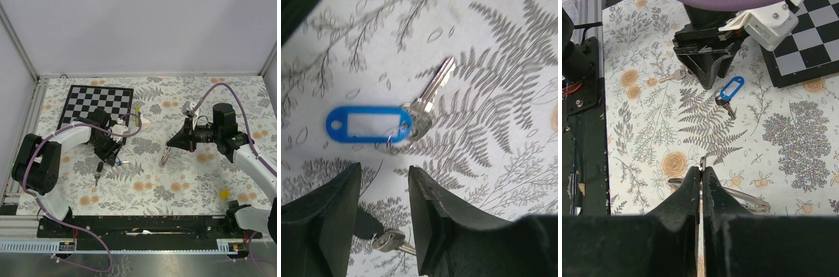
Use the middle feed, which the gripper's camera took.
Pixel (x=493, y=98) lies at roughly 0.163 m from the camera.
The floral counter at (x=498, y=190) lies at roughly 0.214 m from the camera.
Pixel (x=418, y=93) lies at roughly 0.142 m from the camera.
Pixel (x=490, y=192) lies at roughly 0.211 m from the camera.
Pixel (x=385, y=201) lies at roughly 0.174 m from the camera.
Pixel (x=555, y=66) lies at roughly 0.169 m from the camera.
